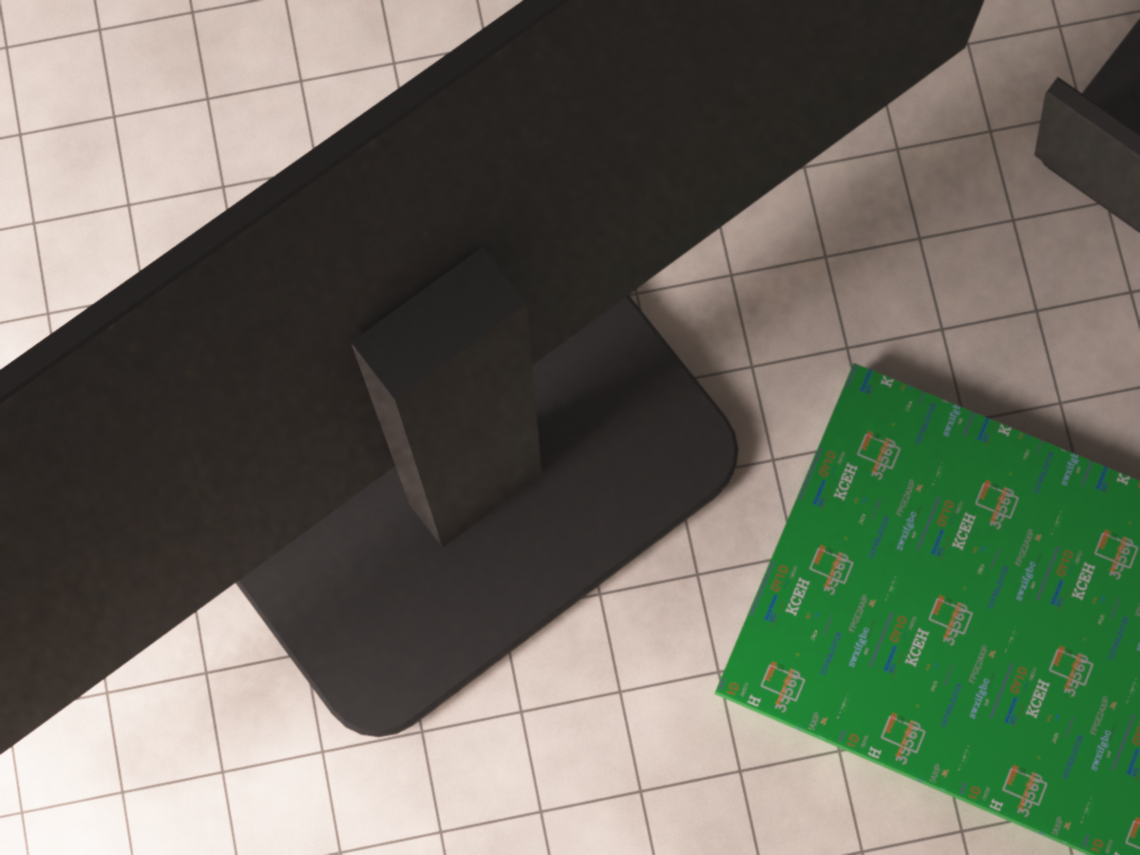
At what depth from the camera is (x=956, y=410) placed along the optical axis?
1.056m

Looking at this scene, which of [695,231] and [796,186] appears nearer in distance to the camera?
[695,231]

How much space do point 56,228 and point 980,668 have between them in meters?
0.466

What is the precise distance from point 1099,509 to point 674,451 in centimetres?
19.1

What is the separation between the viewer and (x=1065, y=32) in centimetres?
111.0

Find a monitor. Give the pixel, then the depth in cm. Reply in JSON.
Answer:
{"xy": [423, 356], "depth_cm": 78.5}

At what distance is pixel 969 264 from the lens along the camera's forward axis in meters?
1.084

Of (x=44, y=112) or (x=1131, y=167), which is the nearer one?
(x=1131, y=167)

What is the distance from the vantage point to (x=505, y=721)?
1036 millimetres

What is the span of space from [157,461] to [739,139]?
271mm

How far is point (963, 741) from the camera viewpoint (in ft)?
3.351

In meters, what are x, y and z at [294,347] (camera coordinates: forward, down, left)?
(0.757, -0.026, 0.088)

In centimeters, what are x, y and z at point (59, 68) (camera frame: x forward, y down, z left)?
(110.9, -16.9, 24.1)

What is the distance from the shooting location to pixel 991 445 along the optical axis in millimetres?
1052

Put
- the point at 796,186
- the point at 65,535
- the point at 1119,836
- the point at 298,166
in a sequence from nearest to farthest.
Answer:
the point at 298,166 → the point at 65,535 → the point at 1119,836 → the point at 796,186

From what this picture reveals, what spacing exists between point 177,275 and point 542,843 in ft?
1.493

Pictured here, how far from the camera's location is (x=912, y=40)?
3.112ft

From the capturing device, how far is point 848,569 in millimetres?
1039
